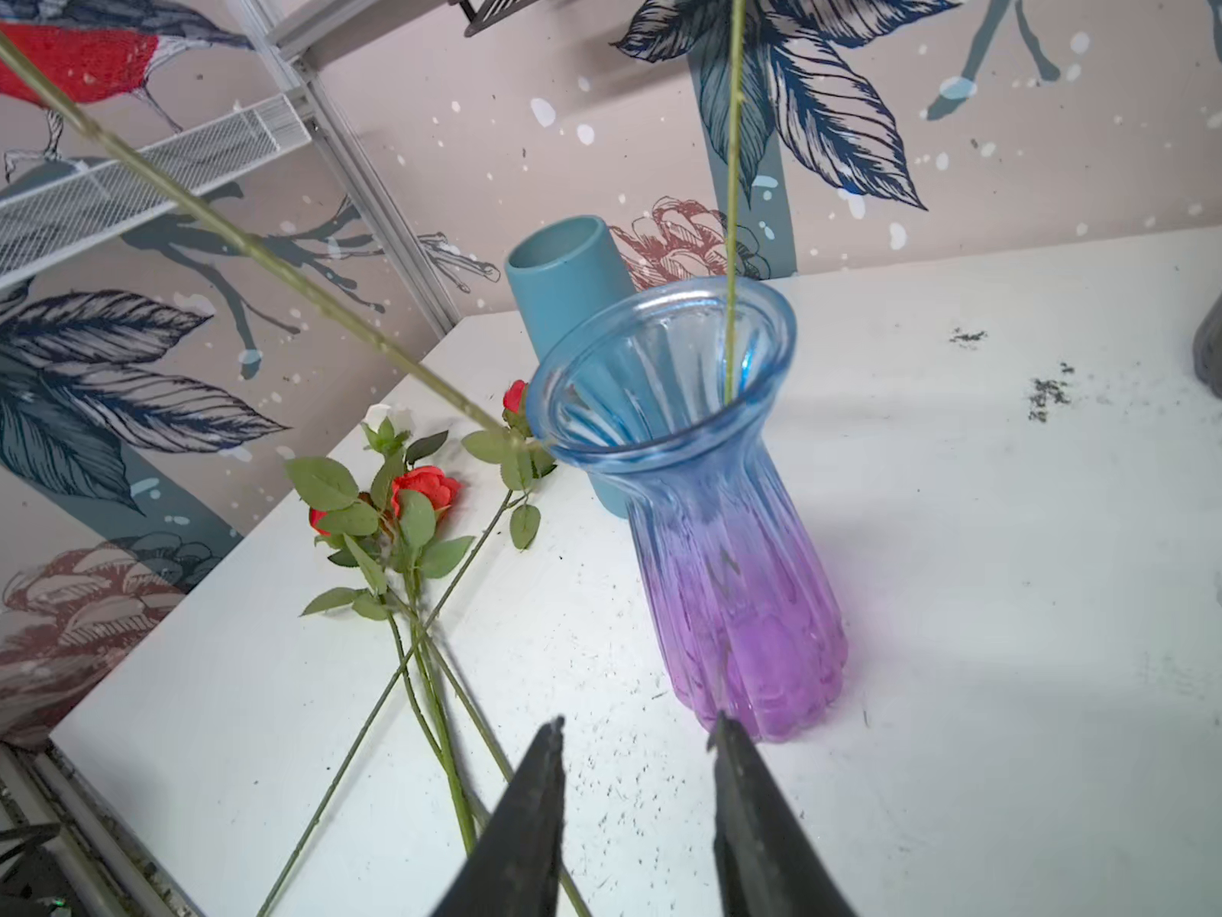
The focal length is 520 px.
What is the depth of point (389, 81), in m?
0.704
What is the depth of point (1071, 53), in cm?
43.6
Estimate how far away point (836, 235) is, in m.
0.607
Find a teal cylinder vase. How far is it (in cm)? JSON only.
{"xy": [568, 275], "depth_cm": 31.1}
